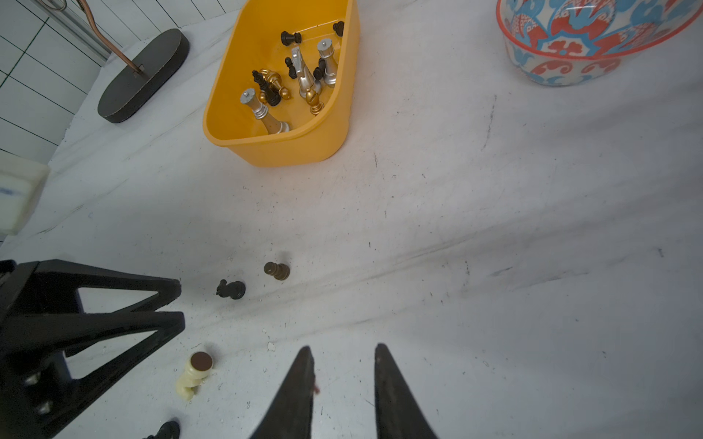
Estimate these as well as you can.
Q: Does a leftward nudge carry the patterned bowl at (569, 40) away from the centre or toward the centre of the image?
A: toward the centre
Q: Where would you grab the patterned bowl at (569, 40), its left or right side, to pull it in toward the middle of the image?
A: left
